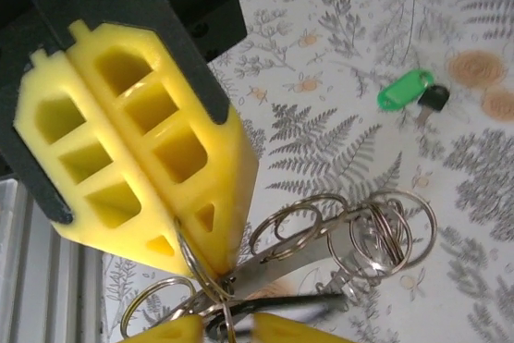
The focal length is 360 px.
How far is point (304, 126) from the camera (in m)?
0.295
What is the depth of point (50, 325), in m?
0.262
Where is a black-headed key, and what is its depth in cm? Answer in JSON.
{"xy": [434, 99], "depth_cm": 27.6}
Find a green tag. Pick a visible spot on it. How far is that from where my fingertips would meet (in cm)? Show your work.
Where the fingertips would meet: at (228, 331), depth ≈ 9.3 cm
Green tag: at (410, 85), depth ≈ 28.4 cm
Forward = object depth - fingertip depth = 28.4 - 9.3 = 19.1 cm
Right of the fingertips ≈ 14.8 cm
Down from the fingertips ≈ -12.2 cm
Distance = √(forward² + right² + down²) = √(19.1² + 14.8² + (-12.2)²) = 27.1 cm
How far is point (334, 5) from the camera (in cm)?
35.8
